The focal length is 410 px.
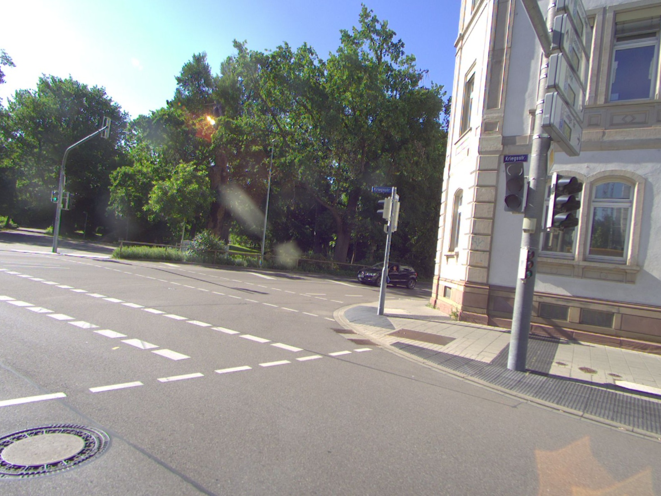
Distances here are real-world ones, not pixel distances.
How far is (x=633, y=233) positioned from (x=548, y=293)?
2207mm

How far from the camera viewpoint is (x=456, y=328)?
32.4 feet

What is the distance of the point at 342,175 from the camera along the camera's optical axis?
35027 mm

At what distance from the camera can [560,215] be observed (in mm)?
6213

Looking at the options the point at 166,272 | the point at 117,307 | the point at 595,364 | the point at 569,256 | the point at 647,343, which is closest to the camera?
the point at 595,364

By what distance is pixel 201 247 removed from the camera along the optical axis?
82.3 ft

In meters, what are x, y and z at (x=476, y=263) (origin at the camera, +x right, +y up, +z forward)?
(3.96, -0.41, 10.98)

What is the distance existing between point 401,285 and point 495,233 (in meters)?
13.6

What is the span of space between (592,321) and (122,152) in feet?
184

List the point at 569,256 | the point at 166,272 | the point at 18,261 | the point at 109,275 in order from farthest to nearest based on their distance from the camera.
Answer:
1. the point at 166,272
2. the point at 18,261
3. the point at 109,275
4. the point at 569,256

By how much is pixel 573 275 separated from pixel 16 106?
60.4 metres

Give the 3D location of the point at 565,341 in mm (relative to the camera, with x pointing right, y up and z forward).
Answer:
(5515, -2111, 9463)

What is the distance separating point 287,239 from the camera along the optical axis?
73096 millimetres

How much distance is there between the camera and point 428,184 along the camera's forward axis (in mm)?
33290

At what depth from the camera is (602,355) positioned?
8193 millimetres

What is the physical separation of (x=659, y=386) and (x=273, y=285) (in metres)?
13.3

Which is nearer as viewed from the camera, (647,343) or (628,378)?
(628,378)

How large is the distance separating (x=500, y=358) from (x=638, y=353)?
394cm

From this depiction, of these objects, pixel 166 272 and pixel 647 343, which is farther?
pixel 166 272

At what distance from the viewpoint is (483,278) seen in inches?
427

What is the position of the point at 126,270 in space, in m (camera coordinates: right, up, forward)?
(-7.88, -0.86, 15.83)

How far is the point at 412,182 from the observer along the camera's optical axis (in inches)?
1177

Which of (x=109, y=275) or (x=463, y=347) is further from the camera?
(x=109, y=275)
